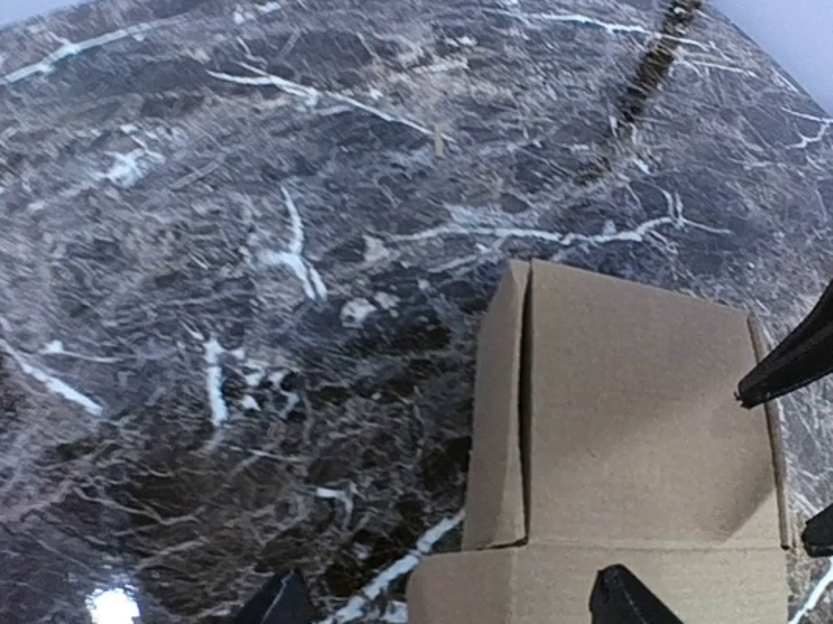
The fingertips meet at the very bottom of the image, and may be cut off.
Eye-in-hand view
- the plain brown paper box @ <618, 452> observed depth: 6 inches
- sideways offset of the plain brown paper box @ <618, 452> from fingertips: right 2 inches
